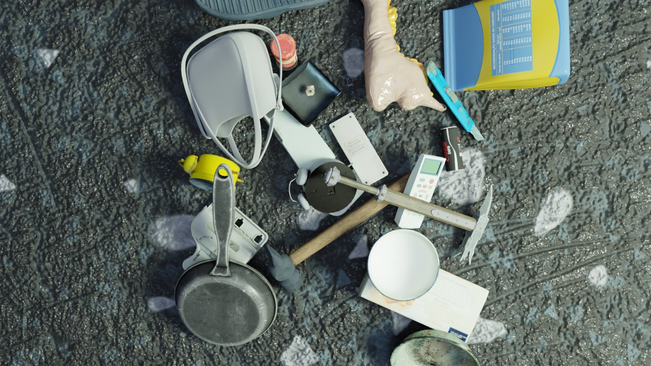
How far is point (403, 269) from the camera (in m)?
0.755
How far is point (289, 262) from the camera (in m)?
0.817
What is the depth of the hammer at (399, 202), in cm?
80.4
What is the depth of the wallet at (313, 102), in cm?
84.0
